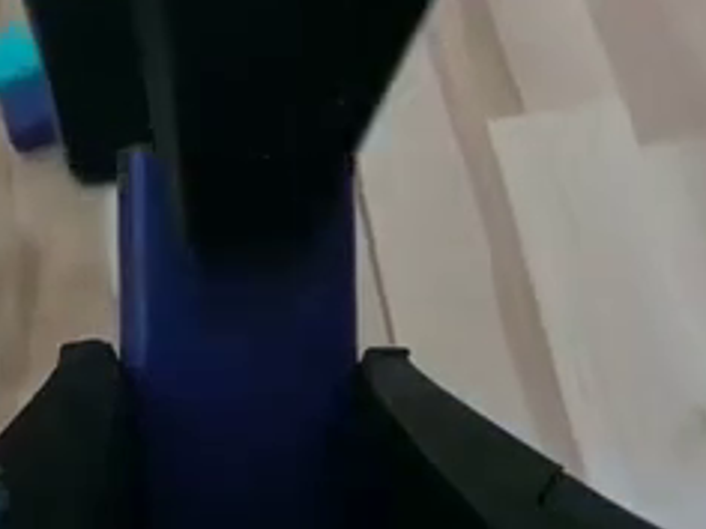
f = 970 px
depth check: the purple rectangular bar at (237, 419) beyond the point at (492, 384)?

no

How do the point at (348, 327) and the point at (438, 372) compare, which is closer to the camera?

the point at (348, 327)

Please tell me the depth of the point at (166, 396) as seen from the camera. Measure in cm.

~9 cm

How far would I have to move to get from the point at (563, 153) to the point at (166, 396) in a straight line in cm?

~26 cm

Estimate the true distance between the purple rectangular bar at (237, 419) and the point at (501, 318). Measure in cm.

~22 cm

